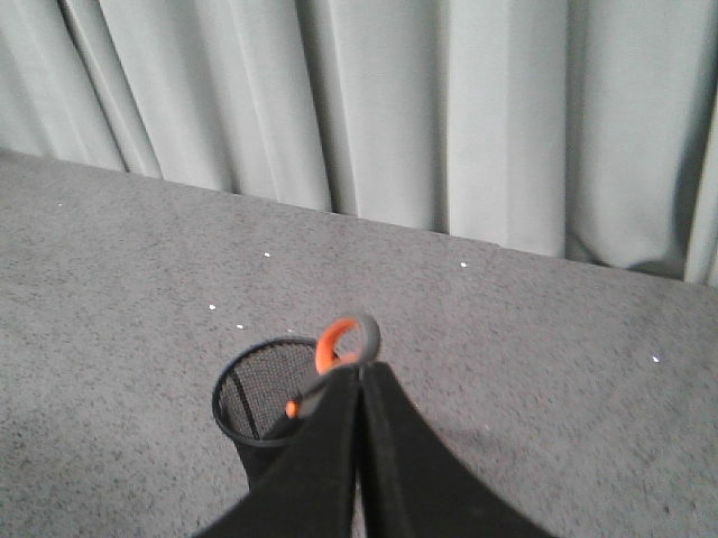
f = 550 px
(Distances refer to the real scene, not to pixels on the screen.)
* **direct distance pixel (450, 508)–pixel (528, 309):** 488 mm
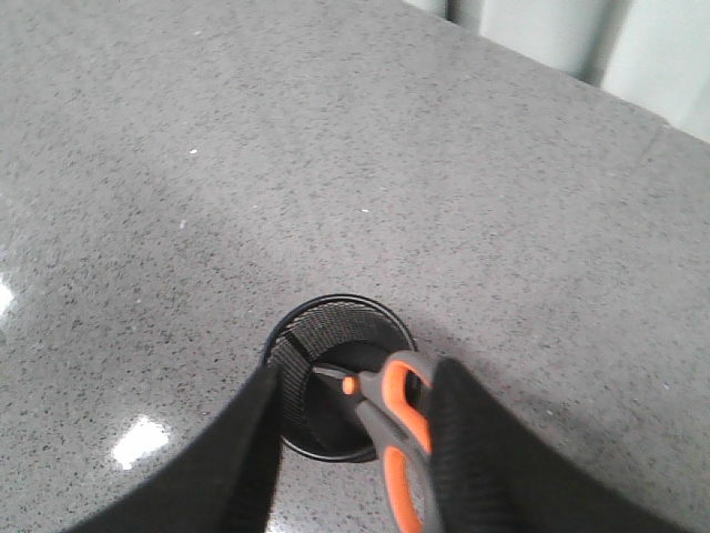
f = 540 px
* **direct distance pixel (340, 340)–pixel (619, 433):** 190 mm
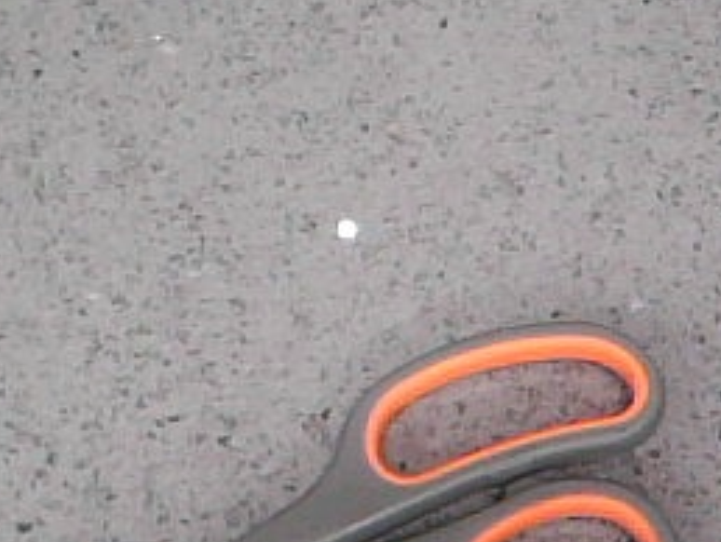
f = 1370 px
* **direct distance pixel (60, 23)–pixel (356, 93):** 78 mm
